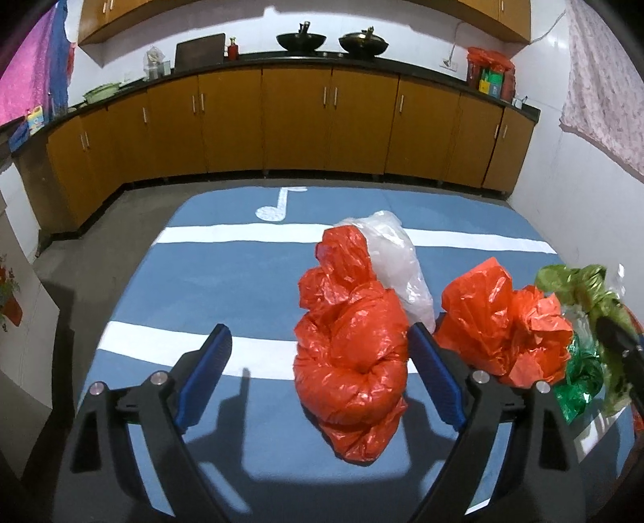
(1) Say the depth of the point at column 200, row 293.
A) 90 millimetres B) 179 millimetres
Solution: B)
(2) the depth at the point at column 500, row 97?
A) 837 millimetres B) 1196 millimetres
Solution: B)
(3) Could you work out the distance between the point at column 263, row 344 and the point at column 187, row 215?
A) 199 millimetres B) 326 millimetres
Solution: A)
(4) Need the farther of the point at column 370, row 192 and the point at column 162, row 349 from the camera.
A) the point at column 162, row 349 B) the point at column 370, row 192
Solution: B)
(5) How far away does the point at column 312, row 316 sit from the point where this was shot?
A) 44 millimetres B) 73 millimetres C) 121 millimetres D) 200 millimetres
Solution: C)
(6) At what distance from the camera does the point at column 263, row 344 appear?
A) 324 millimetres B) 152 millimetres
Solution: B)
